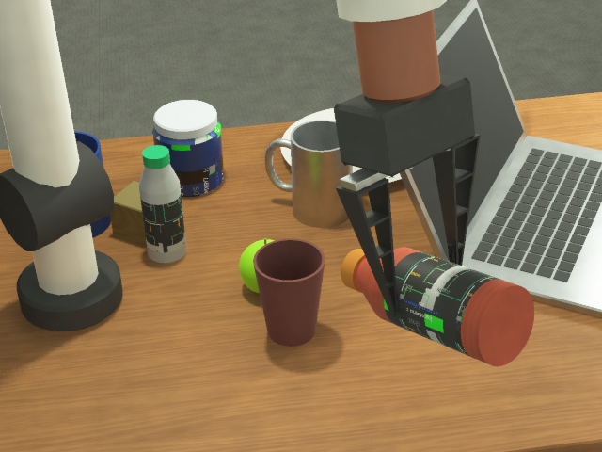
**Question:** the depth at the mug near <313, 173>? Roughly is fine.
**Answer:** 127cm

**Question:** the depth at the bottle near <450, 304>? Roughly is fine.
**Answer:** 68cm

**Question:** the depth at the point at <71, 94>? Roughly is fine.
**Answer:** 328cm

